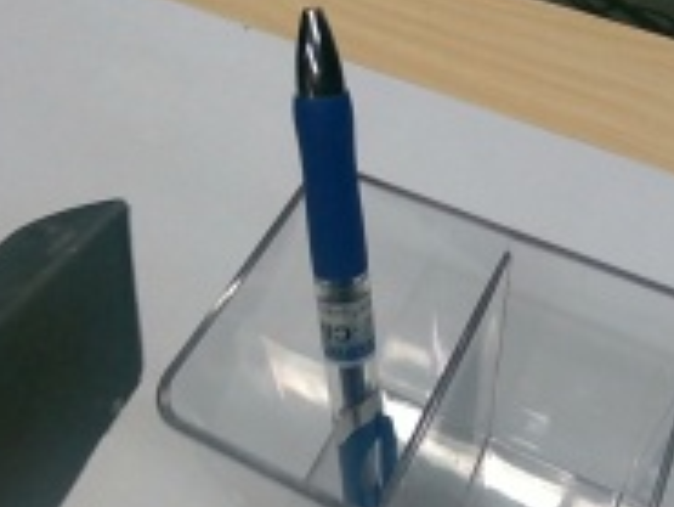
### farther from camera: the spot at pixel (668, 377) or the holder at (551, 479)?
The holder at (551, 479).

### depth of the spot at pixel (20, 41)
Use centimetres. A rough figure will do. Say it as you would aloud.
Thirty-six centimetres.

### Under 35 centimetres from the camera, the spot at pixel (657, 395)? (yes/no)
Yes.

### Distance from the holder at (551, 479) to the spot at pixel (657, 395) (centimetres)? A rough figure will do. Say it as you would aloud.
Seven centimetres.

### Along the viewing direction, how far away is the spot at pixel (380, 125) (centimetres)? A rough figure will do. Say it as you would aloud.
Thirty-one centimetres.

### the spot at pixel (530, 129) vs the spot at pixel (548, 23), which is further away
The spot at pixel (548, 23).

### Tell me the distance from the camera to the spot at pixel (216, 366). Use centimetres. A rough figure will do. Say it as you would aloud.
Fifteen centimetres.

